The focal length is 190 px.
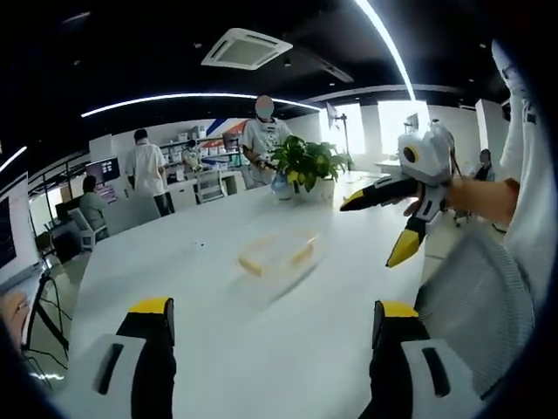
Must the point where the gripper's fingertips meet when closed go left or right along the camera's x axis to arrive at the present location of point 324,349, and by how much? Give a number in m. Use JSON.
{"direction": "right", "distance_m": 0.072}

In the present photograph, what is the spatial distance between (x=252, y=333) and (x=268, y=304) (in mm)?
72

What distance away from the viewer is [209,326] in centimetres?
26.2

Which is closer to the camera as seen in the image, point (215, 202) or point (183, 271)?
point (183, 271)

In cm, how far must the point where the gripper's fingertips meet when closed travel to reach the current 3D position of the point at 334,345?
18.3

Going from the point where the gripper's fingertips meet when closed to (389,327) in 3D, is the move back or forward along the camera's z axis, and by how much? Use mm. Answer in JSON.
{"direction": "back", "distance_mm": 62}

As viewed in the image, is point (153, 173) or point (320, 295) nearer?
point (320, 295)

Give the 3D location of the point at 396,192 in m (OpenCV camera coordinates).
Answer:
(0.193, -0.038, 0.248)

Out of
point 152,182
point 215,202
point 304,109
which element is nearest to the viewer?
point 215,202

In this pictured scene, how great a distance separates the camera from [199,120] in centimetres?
503.5

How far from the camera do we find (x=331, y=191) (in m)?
0.834

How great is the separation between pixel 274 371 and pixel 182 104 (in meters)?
5.760

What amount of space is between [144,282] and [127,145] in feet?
16.887

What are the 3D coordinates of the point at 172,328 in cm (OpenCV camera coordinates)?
(-5.9, 6.4, 7.9)

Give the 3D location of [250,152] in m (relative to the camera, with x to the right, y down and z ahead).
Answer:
(-0.229, -0.581, 1.595)

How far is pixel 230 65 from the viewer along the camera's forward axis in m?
2.260

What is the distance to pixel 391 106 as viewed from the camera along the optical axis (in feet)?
12.748

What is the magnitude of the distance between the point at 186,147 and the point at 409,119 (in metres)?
5.363

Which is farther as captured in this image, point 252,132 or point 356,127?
point 356,127

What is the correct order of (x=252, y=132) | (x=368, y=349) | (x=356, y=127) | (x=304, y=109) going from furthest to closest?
1. (x=304, y=109)
2. (x=356, y=127)
3. (x=252, y=132)
4. (x=368, y=349)

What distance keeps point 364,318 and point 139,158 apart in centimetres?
277.8

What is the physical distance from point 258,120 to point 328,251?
1.653 metres

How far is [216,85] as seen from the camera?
3.410 meters

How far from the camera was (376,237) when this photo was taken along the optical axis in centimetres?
48.9

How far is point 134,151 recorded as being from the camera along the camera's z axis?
1.876 meters

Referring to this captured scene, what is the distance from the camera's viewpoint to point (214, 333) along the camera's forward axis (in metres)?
0.248

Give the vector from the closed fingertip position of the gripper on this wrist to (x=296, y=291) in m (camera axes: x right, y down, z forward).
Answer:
(0.043, 0.095, 0.213)
